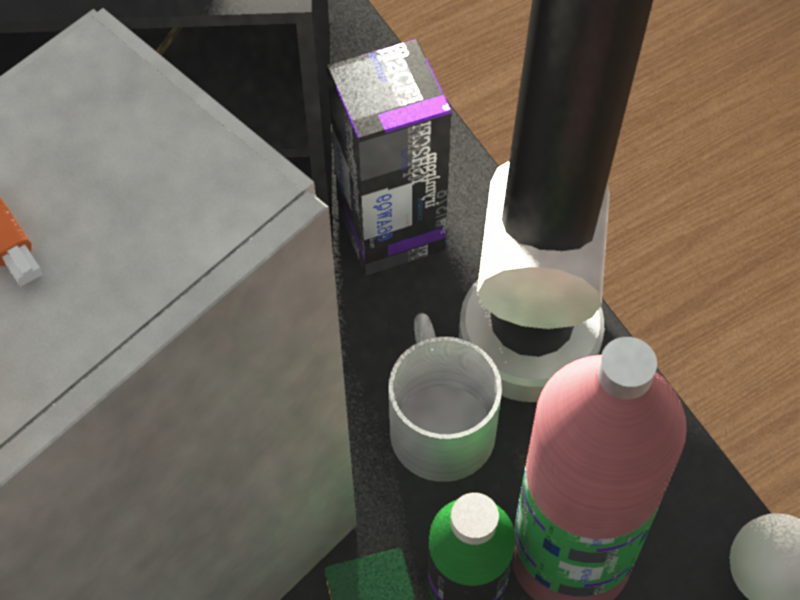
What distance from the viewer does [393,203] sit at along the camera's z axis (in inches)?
42.36

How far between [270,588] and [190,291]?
392 millimetres

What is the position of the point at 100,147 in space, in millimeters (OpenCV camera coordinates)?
(-145, -74, 690)

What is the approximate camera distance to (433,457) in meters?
1.029

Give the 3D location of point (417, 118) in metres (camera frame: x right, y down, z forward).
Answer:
(0.012, -0.126, 0.997)

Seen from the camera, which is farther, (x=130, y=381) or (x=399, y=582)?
(x=399, y=582)

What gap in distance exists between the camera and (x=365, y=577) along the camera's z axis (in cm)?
100.5

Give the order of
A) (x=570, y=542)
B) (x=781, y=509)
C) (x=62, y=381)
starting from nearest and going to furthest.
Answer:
1. (x=62, y=381)
2. (x=570, y=542)
3. (x=781, y=509)

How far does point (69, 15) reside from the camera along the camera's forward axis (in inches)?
35.26

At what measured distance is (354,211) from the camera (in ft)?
3.628

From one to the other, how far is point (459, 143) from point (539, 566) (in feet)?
1.328

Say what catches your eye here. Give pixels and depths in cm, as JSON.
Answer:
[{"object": "box", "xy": [390, 154], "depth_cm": 101.9}]

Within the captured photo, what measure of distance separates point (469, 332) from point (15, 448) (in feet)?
1.719

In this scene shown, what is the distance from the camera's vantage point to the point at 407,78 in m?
1.014

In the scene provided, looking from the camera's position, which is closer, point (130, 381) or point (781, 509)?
point (130, 381)

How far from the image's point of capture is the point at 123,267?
65.7cm

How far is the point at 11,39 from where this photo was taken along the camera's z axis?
3.523ft

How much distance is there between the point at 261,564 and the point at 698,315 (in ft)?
3.544
